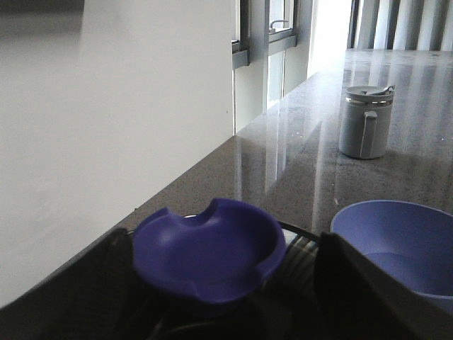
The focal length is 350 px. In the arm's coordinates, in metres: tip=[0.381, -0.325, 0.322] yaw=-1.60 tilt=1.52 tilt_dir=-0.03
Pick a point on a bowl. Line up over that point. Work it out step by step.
Bowl: at (209, 258)
Going straight down, the gripper lands at: (228, 285)
Gap right in the picture ≈ -0.008 m
Gap up in the picture ≈ 0.019 m
Picture right, in the arm's axes = (cos(yaw), sin(yaw)) = (cos(-1.60), sin(-1.60)) = (-0.029, -1.000)
Picture up, in the arm's axes = (-sin(yaw), cos(yaw)) = (1.000, -0.029)
Move = gap right * picture right + gap up * picture up = -0.008 * (-0.029, -1.000) + 0.019 * (1.000, -0.029) = (0.019, 0.007) m
New position = tip + move = (0.381, -0.325) + (0.019, 0.007) = (0.400, -0.318) m
Distance to move = sqrt(0.019^2 + 0.007^2) = 0.02025 m
Already lined up (within 0.02 m)? 0.02025 >= 0.02, so no
